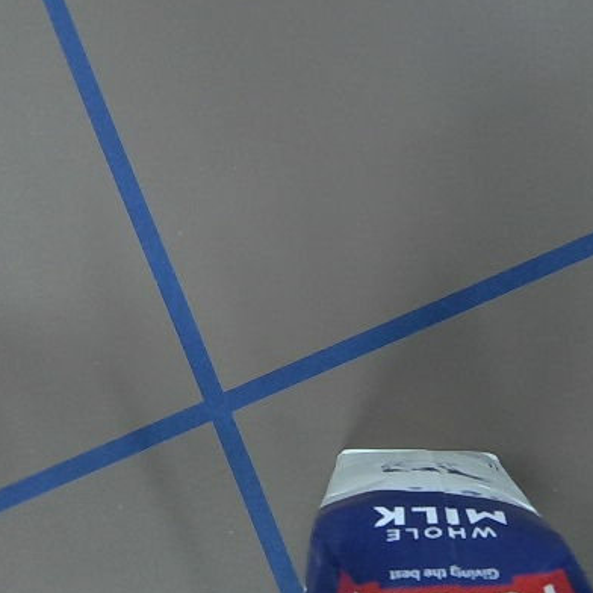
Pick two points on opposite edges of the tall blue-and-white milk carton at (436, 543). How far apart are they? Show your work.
Physical size ≈ 7.1 cm
Edge pixels: (310, 543), (565, 543)
Size in the image = 565 − 310 = 255 px
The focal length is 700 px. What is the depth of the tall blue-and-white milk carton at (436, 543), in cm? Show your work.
Depth = focal length × physical size ÷ size in the image = 700 × 7.1 ÷ 255 = 19.5 cm
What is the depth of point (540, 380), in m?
0.328
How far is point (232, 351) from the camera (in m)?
0.335
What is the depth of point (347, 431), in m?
0.329
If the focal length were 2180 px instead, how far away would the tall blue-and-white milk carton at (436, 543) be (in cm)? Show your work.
Depth = focal length × physical size ÷ size in the image = 2180 × 7.1 ÷ 255 = 60.7 cm
